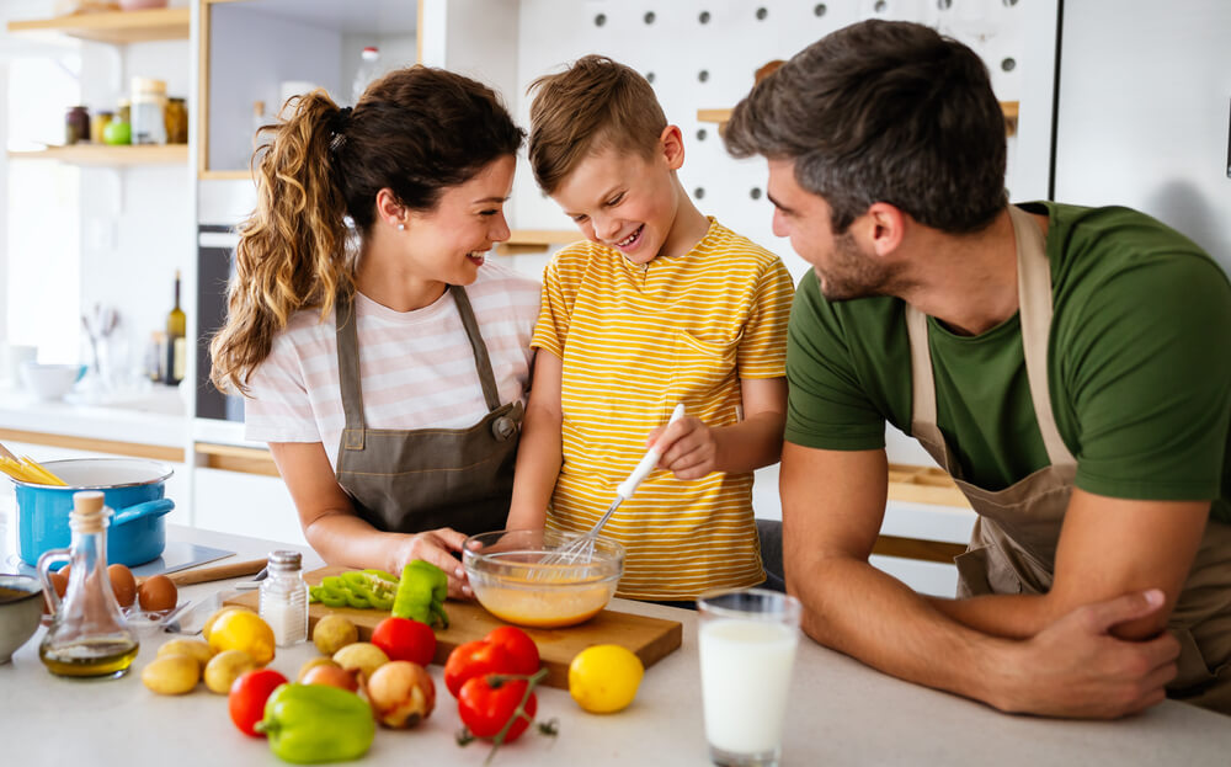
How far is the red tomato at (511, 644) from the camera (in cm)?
106.6
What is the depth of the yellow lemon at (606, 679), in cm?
103.5
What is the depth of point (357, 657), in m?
1.065
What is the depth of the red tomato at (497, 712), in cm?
95.1
